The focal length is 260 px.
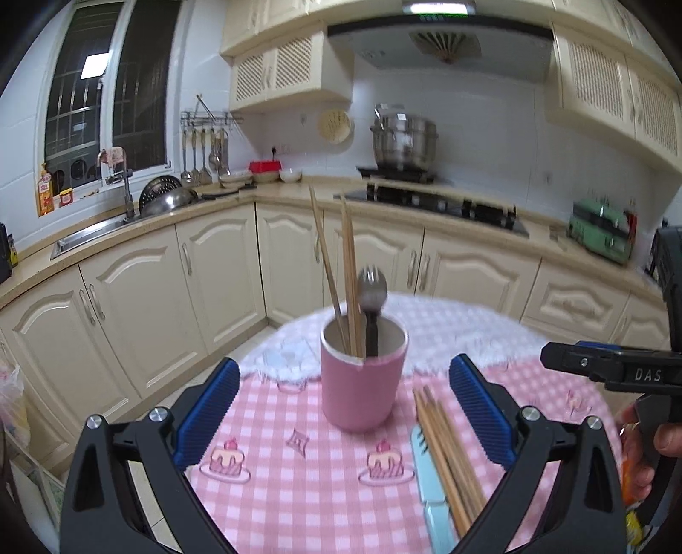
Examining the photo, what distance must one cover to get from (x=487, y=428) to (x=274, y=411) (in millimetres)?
253

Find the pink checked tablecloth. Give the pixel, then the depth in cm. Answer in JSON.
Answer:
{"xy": [298, 477], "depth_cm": 19.7}

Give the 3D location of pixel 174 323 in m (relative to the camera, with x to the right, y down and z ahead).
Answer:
(-0.720, 0.162, 0.947)

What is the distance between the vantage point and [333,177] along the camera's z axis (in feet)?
5.028

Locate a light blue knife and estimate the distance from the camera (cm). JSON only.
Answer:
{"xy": [430, 481], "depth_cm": 18.8}

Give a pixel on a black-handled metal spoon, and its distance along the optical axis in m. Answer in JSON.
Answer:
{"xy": [372, 302], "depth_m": 0.262}

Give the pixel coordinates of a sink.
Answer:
(97, 232)

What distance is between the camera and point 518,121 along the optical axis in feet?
2.864

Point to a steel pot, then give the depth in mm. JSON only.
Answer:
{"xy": [404, 142], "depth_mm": 921}

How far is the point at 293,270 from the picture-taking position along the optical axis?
121.4 centimetres

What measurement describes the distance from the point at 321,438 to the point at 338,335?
0.113m

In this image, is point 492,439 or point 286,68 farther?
point 286,68

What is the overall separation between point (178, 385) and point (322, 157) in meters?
1.538

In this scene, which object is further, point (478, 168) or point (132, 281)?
point (478, 168)

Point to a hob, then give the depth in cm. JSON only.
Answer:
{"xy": [434, 204], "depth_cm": 88.5}

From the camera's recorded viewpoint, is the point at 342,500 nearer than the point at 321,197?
Yes

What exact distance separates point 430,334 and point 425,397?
5.08 inches

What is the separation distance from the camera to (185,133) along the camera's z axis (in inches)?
45.82

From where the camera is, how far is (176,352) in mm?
976

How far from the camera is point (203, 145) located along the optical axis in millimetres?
1300

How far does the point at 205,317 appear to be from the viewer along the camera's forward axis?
1095 millimetres

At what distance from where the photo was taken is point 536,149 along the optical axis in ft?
2.902

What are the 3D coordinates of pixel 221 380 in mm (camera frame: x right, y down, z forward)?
(-48, 37, 90)
